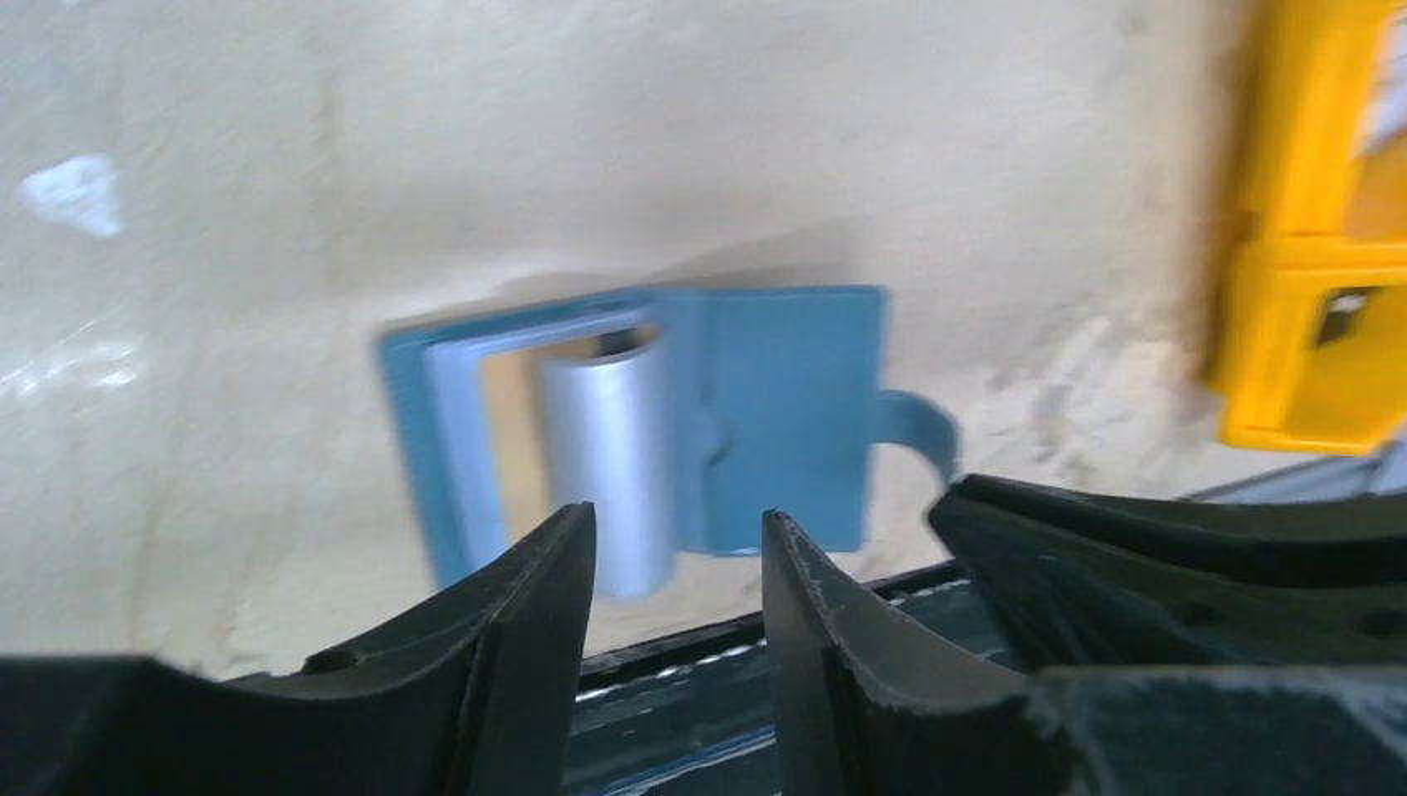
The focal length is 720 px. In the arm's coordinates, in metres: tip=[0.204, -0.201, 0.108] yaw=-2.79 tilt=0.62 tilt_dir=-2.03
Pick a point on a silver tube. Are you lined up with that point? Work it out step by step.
Silver tube: at (606, 473)
Going straight down, the gripper lands at: (572, 397)
Offset right in the image ~ 0.009 m
Offset up in the image ~ -0.028 m
Image right, in the arm's axes = (cos(yaw), sin(yaw)) = (cos(-2.79), sin(-2.79)) = (-0.939, -0.344)
Image up, in the arm's axes = (-sin(yaw), cos(yaw)) = (0.344, -0.939)
Move = offset right * image right + offset up * image up = 0.009 * (-0.939, -0.344) + (-0.028) * (0.344, -0.939) = (-0.018, 0.023) m
Target = tip + move = (0.204, -0.201) + (-0.018, 0.023) = (0.186, -0.178) m
Distance to move = sqrt((-0.018)**2 + 0.023**2) = 0.029 m
Lined up (within 0.02 m)? 0.029 >= 0.02, so no
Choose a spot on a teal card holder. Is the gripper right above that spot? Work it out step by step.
Teal card holder: at (788, 415)
Going straight down, the gripper lands at: (572, 397)
Offset right in the image ~ 0.075 m
Offset up in the image ~ -0.021 m
Image right, in the arm's axes = (cos(yaw), sin(yaw)) = (cos(-2.79), sin(-2.79)) = (-0.939, -0.344)
Image up, in the arm's axes = (-sin(yaw), cos(yaw)) = (0.344, -0.939)
Move = offset right * image right + offset up * image up = 0.075 * (-0.939, -0.344) + (-0.021) * (0.344, -0.939) = (-0.078, -0.006) m
Target = tip + move = (0.204, -0.201) + (-0.078, -0.006) = (0.126, -0.207) m
Distance to move = sqrt((-0.078)**2 + (-0.006)**2) = 0.078 m
Lined up (within 0.02 m)? 0.078 >= 0.02, so no
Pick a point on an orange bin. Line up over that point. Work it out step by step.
Orange bin: at (1311, 249)
Going straight down, the gripper lands at: (572, 397)
Offset right in the image ~ 0.341 m
Offset up in the image ~ 0.017 m
Image right, in the arm's axes = (cos(yaw), sin(yaw)) = (cos(-2.79), sin(-2.79)) = (-0.939, -0.344)
Image up, in the arm's axes = (-sin(yaw), cos(yaw)) = (0.344, -0.939)
Move = offset right * image right + offset up * image up = 0.341 * (-0.939, -0.344) + 0.017 * (0.344, -0.939) = (-0.314, -0.133) m
Target = tip + move = (0.204, -0.201) + (-0.314, -0.133) = (-0.110, -0.334) m
Distance to move = sqrt((-0.314)**2 + (-0.133)**2) = 0.341 m
Lined up already (within 0.02 m)? 0.341 >= 0.02, so no
